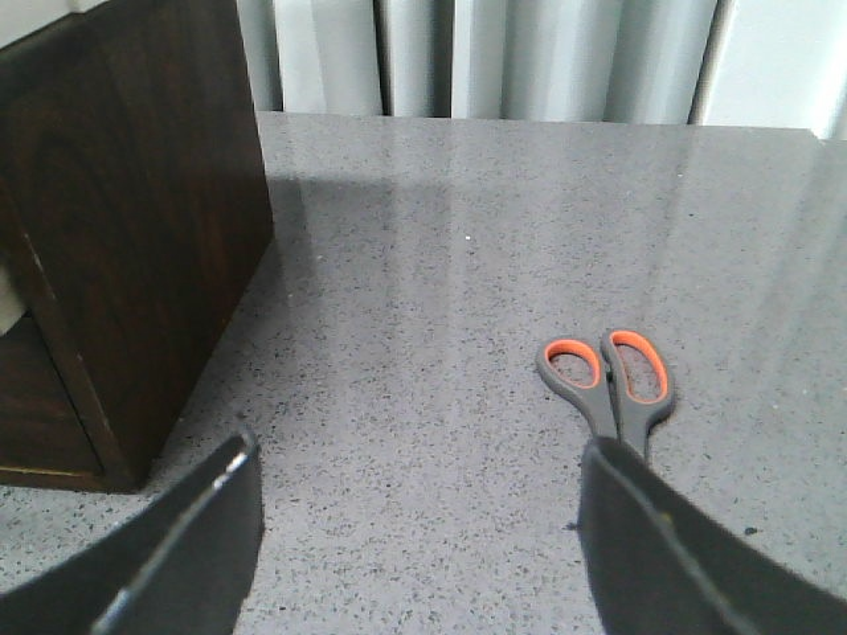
### Should the end effector go left or right so it's aligned with the scissors?
Right!

### Determine if the end effector, advanced 0.09 m along its pointing direction, would still be short of the scissors.
yep

